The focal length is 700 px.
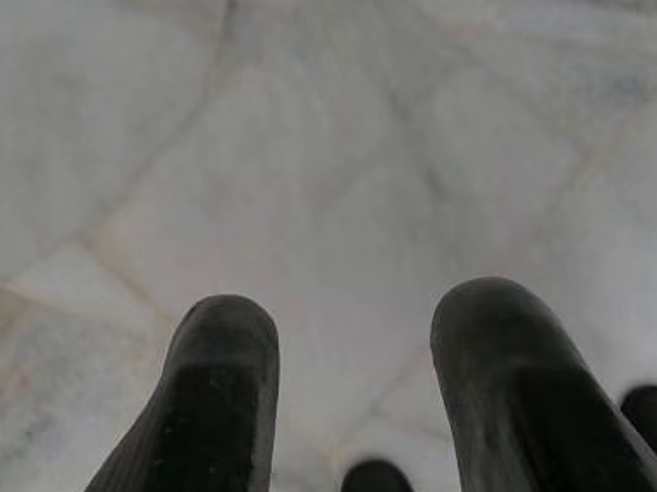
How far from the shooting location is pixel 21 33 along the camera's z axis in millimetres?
684

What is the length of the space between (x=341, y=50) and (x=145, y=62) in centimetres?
18.8

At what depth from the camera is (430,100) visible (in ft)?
2.208

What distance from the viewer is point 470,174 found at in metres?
0.664

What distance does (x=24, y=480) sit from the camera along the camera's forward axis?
0.632 m

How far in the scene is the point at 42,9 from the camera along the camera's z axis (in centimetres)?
68.7

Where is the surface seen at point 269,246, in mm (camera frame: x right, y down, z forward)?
(-55, 2, 656)

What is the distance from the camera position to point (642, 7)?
0.684 meters

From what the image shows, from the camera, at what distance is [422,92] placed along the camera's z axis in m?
0.674

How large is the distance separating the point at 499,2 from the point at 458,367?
0.658 m

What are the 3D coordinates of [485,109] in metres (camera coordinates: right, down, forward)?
(0.148, -0.127, 0.672)

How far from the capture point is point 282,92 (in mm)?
674

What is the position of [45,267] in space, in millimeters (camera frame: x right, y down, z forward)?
(-267, 21, 654)

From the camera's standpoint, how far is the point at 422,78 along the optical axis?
2.217 feet

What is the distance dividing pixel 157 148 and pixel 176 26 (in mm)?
120

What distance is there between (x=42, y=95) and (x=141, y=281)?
0.205m

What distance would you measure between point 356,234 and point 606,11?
0.319m

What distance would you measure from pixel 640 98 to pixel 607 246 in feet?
0.473
